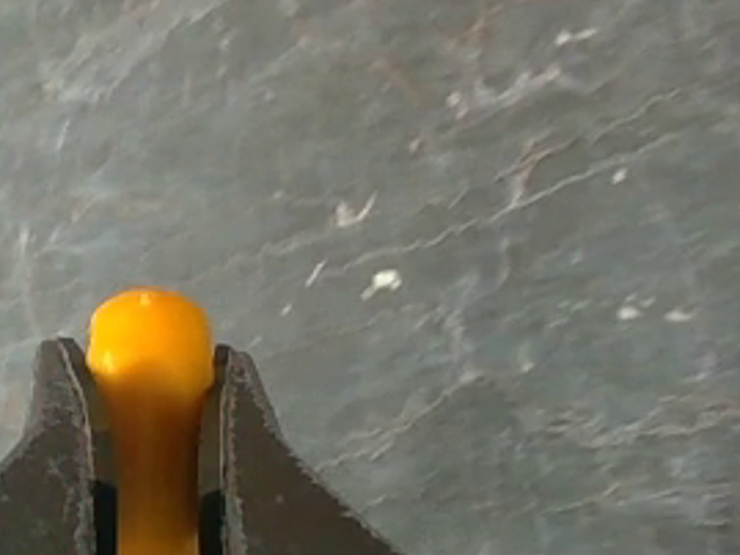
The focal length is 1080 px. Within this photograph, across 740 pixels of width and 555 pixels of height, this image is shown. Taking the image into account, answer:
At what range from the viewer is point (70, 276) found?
0.356 metres

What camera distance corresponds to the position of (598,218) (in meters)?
0.255

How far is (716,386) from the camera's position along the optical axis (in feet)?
0.752

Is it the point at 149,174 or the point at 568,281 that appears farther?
the point at 149,174

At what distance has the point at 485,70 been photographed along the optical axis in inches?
11.30

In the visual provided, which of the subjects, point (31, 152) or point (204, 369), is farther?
point (31, 152)

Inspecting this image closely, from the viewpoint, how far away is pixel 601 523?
0.763 feet

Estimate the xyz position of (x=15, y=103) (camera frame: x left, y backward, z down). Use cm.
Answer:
(14.1, -41.1, -7.0)

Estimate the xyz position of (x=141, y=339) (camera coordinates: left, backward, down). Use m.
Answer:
(0.027, -0.123, 0.007)

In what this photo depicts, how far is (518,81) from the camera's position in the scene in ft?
0.917

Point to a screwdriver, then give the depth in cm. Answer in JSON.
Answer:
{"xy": [149, 331], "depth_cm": 12.4}

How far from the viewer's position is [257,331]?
301 mm

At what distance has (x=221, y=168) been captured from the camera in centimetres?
33.1

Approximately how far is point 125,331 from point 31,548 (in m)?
0.041

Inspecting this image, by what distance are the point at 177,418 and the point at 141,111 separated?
25.3cm

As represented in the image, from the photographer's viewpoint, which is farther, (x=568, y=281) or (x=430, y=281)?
(x=430, y=281)

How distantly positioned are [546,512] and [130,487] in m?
0.130
